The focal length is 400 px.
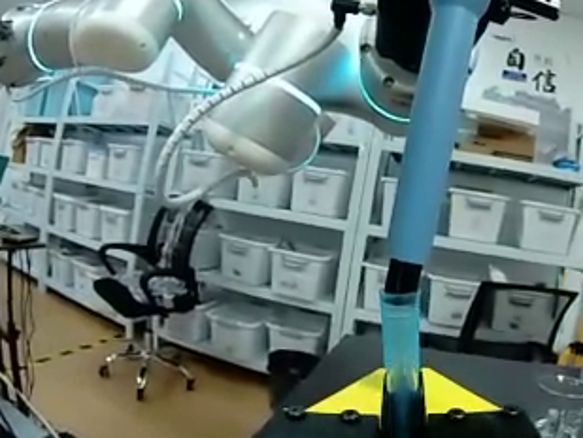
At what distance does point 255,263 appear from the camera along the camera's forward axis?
81.54 inches

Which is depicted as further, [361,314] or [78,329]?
[78,329]

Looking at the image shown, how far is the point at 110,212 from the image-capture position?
98.62 inches

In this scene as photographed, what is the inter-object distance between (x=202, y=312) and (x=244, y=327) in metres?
0.314

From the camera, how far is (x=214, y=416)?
1.658 m

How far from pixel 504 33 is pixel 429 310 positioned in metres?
1.858

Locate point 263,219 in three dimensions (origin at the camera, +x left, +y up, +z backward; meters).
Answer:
(0.180, -0.005, -2.508)

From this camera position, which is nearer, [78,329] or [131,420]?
[131,420]

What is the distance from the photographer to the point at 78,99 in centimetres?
292.9

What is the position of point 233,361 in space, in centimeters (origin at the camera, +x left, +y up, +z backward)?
(35.7, -77.3, -211.3)

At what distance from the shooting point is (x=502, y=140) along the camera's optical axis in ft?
6.146

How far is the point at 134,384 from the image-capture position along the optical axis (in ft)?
5.967

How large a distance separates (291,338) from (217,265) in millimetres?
615

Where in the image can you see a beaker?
[565, 414]

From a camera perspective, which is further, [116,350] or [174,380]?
[116,350]

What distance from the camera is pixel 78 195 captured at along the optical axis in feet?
10.242

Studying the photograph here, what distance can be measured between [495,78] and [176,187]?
2077mm

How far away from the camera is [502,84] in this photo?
2.128 metres
